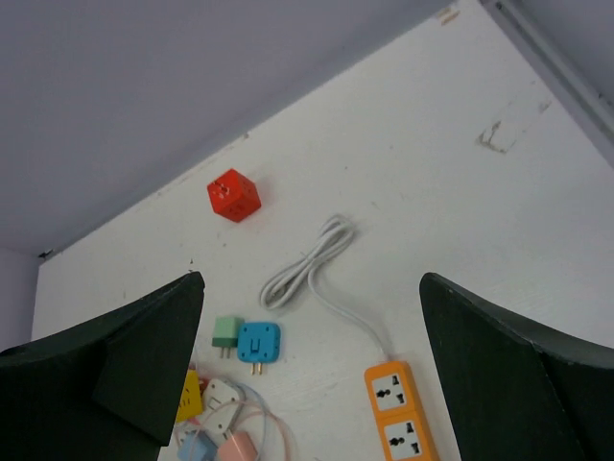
Is pixel [274, 378] set back farther from the camera than pixel [162, 327]? Write 1 for yes and 0 for no.
1
Please verify whether the lens is less than 3 centimeters from pixel [22, 424]. Write 1 for yes and 0 for no.
0
Tell me the distance from the viewpoint to pixel [422, 193].
I'd estimate 51.5 centimeters.
is pixel [55, 327] nearer to camera compared to pixel [333, 195]
Write 1 for yes and 0 for no.
0
